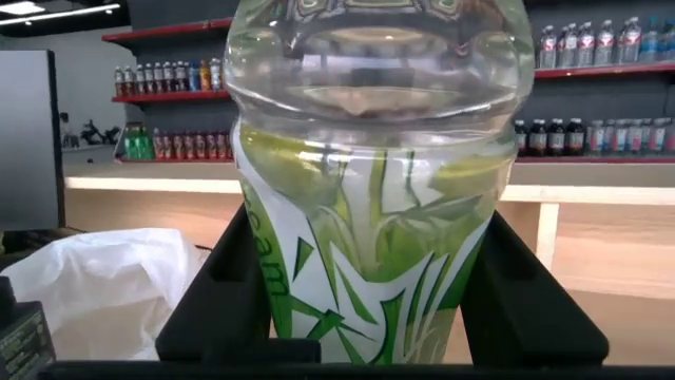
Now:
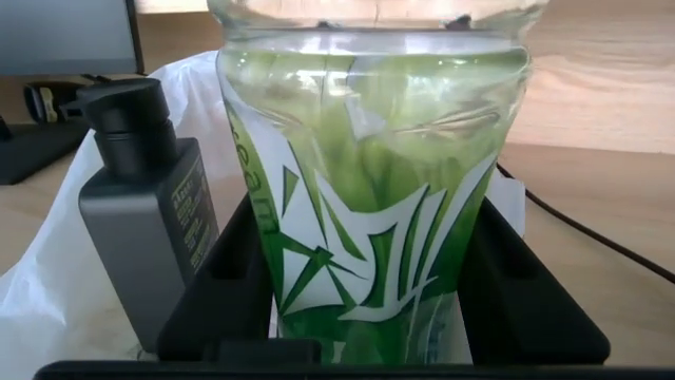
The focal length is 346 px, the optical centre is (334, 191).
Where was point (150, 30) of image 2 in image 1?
hidden
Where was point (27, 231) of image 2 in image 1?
out of view
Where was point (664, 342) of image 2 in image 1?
out of view
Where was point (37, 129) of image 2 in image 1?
out of view
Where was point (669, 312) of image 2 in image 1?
out of view
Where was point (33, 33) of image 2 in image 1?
out of view
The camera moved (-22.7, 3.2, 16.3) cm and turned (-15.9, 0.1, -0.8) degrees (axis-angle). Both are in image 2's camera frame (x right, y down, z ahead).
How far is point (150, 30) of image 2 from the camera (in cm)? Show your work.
Match in image 1: hidden, so can't triangulate
Depth ≈ 50.1 cm
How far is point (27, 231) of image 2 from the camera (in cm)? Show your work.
Match in image 1: out of view, so can't triangulate
Depth ≈ 29.7 cm
